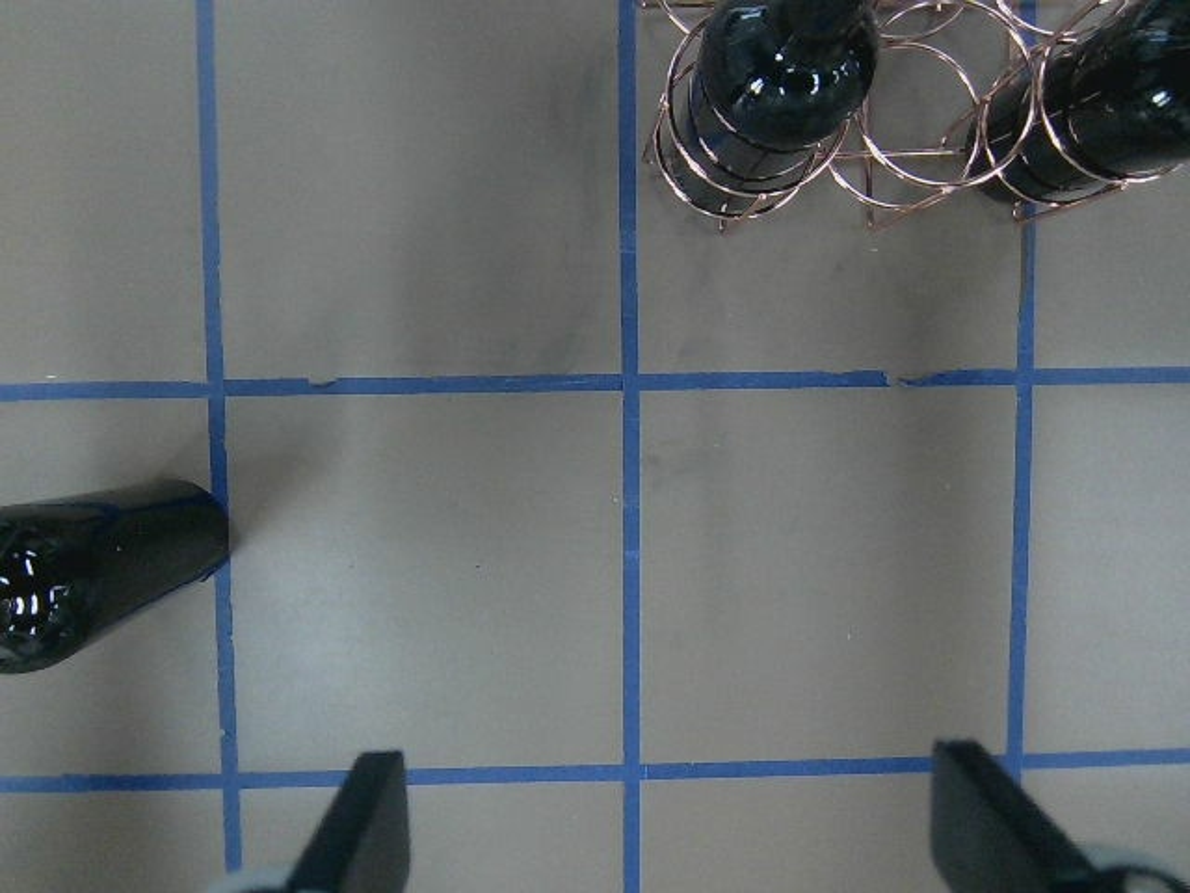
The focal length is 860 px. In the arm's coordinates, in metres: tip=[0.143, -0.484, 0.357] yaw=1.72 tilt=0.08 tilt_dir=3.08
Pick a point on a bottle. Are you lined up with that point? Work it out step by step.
Bottle: at (88, 559)
Spot straight below the gripper: (611, 533)
Error right in the image: about -0.231 m
Error up in the image: about 0.011 m (measured in the arm's xy plane; from this camera angle, the point appears below the landing spot)
Image right, in the arm's axes = (cos(yaw), sin(yaw)) = (cos(1.72), sin(1.72)) = (-0.149, 0.989)
Image up, in the arm's axes = (-sin(yaw), cos(yaw)) = (-0.989, -0.149)
Move = error right * image right + error up * image up = -0.231 * (-0.149, 0.989) + 0.011 * (-0.989, -0.149) = (0.024, -0.230) m
Target = tip + move = (0.143, -0.484) + (0.024, -0.230) = (0.167, -0.714) m
Length of the move = sqrt(0.024^2 + (-0.230)^2) = 0.231 m
Lined up (within 0.02 m)? 0.231 >= 0.02, so no
